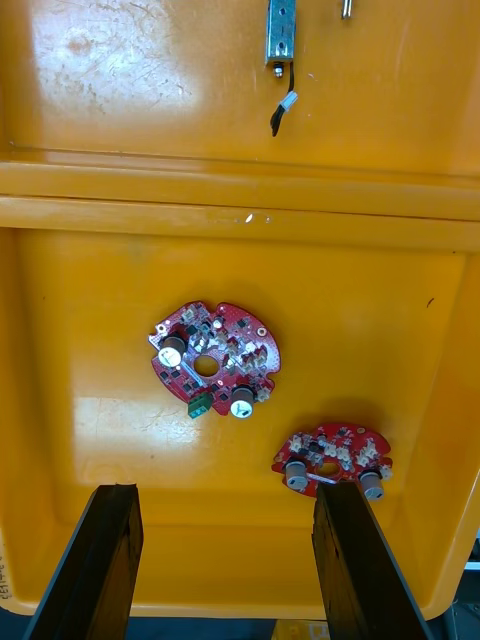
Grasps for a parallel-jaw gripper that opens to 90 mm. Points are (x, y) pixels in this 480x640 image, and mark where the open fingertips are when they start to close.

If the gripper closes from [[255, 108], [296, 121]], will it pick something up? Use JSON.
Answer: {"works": true}

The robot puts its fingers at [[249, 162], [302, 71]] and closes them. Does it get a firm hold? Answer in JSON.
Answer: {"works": true}

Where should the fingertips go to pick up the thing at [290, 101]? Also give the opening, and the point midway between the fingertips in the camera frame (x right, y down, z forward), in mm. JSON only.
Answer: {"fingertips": [[251, 106], [297, 130]], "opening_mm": 28, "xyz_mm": [24, -104, 212]}

